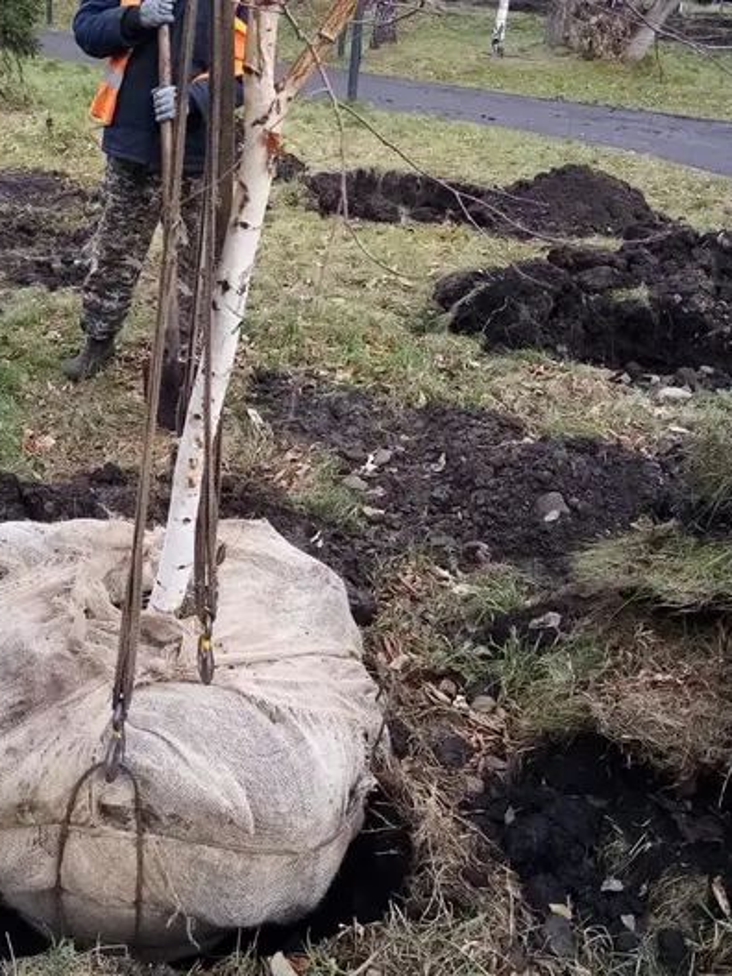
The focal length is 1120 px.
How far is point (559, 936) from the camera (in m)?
2.316
